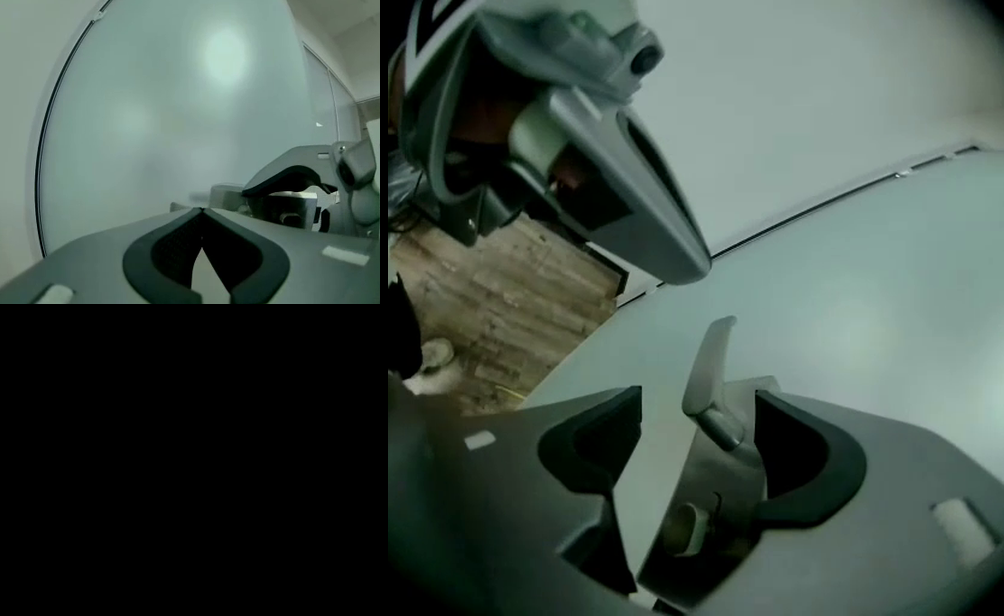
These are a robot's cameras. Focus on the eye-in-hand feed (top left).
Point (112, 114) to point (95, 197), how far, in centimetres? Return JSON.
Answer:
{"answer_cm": 32.2}
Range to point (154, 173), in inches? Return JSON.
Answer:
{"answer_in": 20.4}
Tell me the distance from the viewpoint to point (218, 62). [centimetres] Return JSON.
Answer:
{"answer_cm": 58.3}
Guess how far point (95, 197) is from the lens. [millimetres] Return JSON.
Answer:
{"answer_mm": 462}
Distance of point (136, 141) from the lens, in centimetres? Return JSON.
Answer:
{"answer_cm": 50.1}
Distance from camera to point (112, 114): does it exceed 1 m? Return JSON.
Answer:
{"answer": false}
